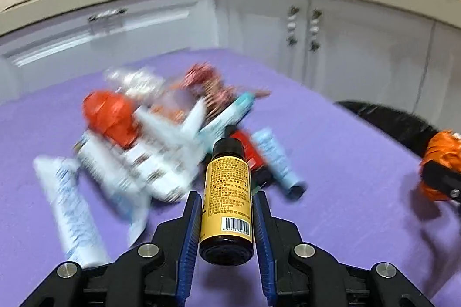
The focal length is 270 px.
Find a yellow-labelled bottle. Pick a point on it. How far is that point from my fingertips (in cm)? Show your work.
Where the fingertips would meet: at (227, 204), depth ≈ 13.1 cm
Yellow-labelled bottle: at (225, 229), depth ≈ 10.3 cm
Ahead = object depth - fingertip depth = 10.3 - 13.1 = -2.8 cm
Right of the fingertips ≈ -0.1 cm
Down from the fingertips ≈ 0.3 cm
Distance = √(ahead² + right² + down²) = √((-2.8)² + (-0.1)² + 0.3²) = 2.8 cm
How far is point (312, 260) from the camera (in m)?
0.074
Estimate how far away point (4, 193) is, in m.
0.193
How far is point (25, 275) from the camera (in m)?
0.130
